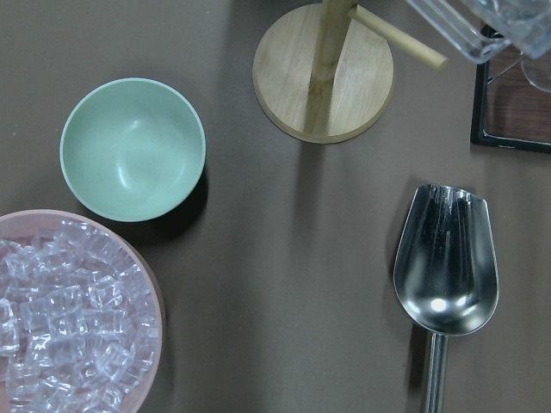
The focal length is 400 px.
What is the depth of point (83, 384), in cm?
35.1
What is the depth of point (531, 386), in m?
0.40
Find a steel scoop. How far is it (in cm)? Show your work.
Position in the image: (445, 267)
Edges: (397, 298), (498, 298)
Apparent size = 498 − 397 = 101 px
Real size ≈ 9.3 cm
Depth = focal length × real size ÷ apparent size = 400 × 9.3 ÷ 101 = 36.8 cm
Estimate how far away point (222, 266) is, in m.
0.41
